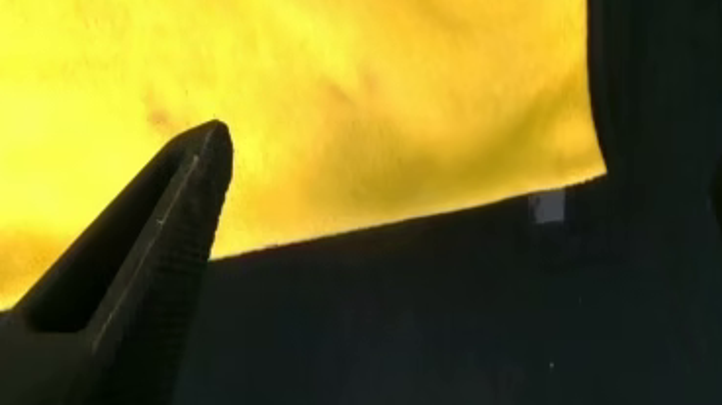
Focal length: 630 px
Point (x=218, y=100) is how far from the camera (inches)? Approx. 9.7 inches.
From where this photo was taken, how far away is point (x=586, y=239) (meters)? Approx. 0.306 meters.
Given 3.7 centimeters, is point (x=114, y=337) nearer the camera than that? No.
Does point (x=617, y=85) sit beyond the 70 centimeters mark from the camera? No.
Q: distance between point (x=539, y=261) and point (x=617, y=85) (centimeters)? Approx. 9.0 centimeters.
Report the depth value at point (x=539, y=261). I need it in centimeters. Approx. 30.4 centimeters.
